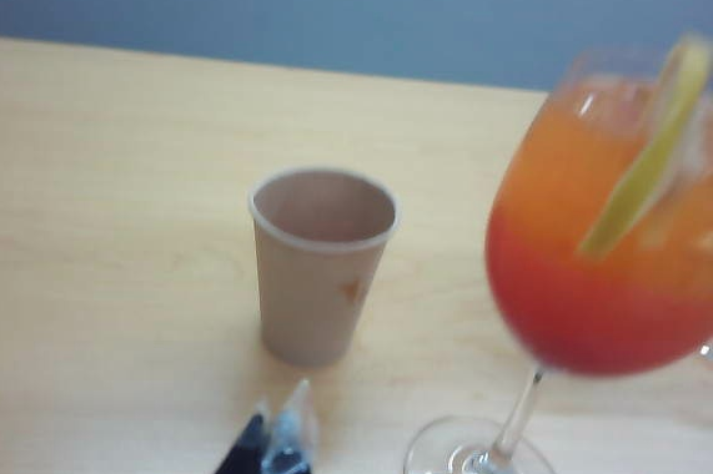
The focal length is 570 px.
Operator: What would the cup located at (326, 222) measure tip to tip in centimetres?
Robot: About 10.6 centimetres, I think.
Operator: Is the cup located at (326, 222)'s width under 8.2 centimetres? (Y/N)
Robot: Y
